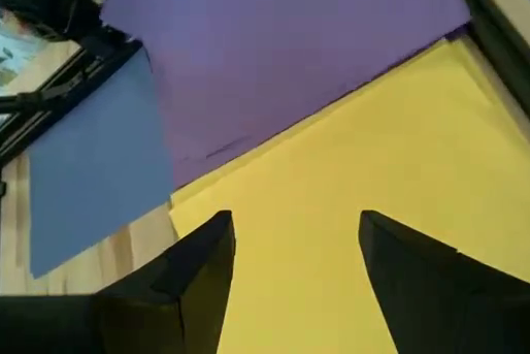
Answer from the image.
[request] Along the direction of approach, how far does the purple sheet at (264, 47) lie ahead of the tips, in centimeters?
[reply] In the pointing direction, the distance still to close between the jaws and the purple sheet at (264, 47) is 28 cm.
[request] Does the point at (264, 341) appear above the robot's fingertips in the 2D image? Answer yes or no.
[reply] No.
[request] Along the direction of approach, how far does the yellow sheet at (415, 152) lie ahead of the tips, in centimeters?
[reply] In the pointing direction, the distance still to close between the jaws and the yellow sheet at (415, 152) is 15 cm.
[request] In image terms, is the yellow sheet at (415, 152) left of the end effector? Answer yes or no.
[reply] No.
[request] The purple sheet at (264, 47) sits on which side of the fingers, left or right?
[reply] Relative to the end effector, the purple sheet at (264, 47) falls on the left.
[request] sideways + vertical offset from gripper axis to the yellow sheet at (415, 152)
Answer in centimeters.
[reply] To center the yellow sheet at (415, 152) on the tool axis, the gripper moves 10 cm to the right and 2 cm down.
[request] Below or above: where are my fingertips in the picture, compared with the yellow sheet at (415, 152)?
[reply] The fingertips appear below the yellow sheet at (415, 152) in the picture.
